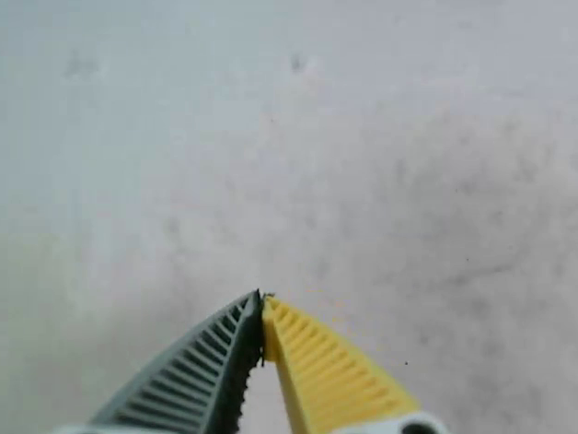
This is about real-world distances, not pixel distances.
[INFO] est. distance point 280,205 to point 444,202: 74 mm.
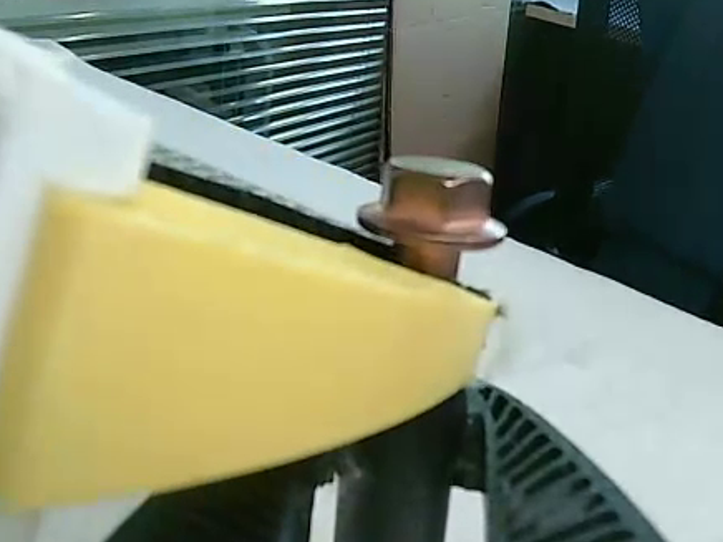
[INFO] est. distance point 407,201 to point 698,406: 297 mm.
